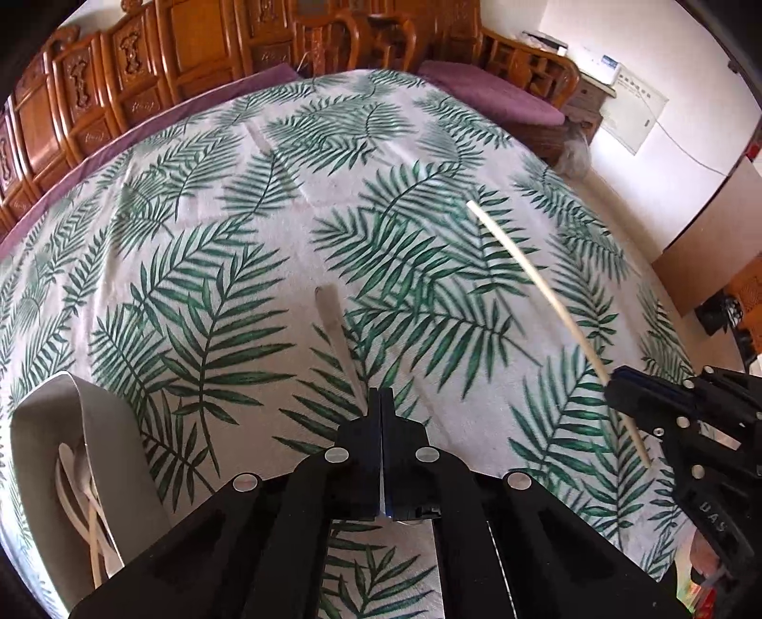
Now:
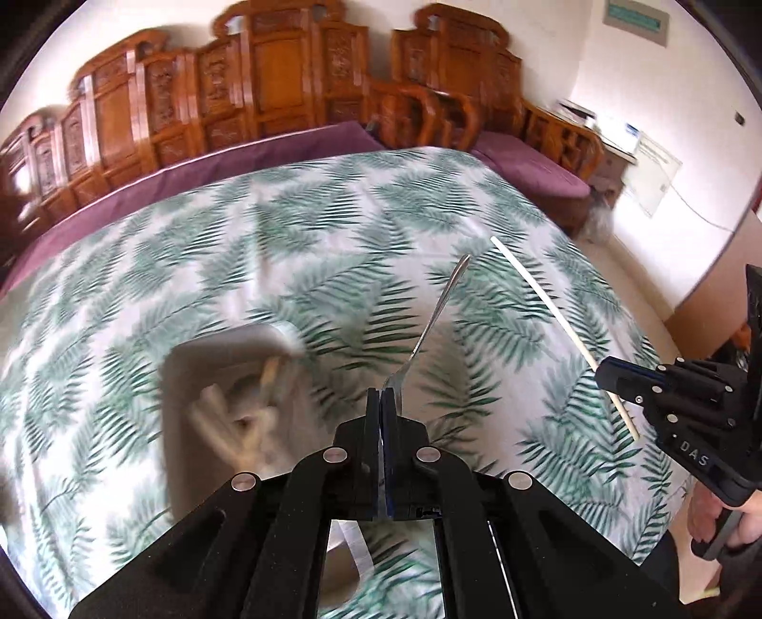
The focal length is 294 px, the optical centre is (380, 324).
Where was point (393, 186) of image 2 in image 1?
[291, 118]
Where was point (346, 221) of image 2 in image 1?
[219, 176]
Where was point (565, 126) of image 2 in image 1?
[533, 52]
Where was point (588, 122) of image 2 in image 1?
[560, 51]
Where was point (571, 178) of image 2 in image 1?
[542, 105]
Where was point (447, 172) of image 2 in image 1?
[373, 93]
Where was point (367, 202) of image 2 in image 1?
[252, 144]
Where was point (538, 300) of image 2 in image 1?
[505, 257]
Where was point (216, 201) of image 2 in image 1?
[98, 187]
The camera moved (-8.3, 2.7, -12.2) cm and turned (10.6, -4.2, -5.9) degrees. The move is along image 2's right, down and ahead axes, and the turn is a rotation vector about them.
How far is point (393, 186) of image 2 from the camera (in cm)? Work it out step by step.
Same point in image 1: (291, 118)
Lens distortion: too large to triangulate
Depth by eye ≈ 45.9 cm
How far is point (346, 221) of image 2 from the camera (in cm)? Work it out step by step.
Same point in image 1: (219, 176)
Lens distortion: too large to triangulate
Depth by eye ≈ 38.8 cm
